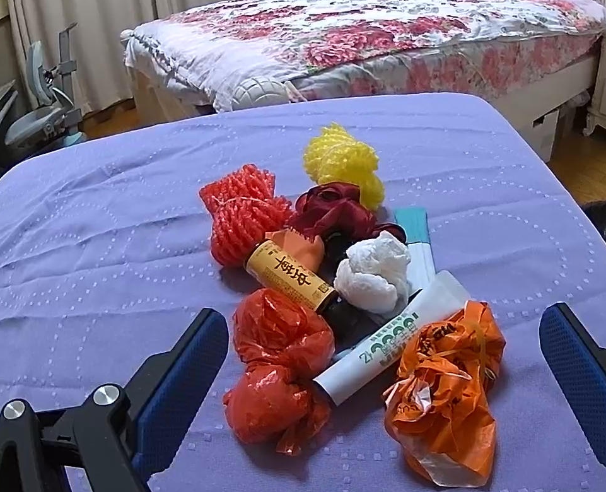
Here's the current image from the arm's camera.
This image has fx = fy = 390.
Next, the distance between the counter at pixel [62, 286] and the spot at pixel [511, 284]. 33.7cm
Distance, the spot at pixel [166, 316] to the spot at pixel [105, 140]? 37.7cm
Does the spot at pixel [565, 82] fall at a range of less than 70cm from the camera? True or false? False
